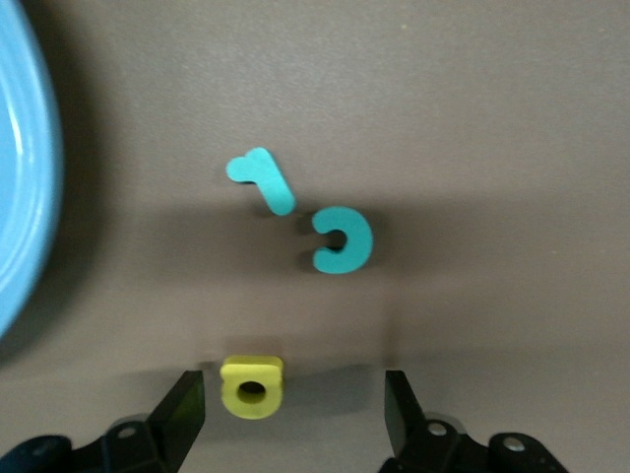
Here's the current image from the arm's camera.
Prompt: Should the TCP slide left or right to align with the blue plate at 30,120?
[A] right [B] left
Response: B

Prompt: Give me the range from the camera to the blue plate at 30,120.
[A] 11.2 cm [B] 6.2 cm
Response: A

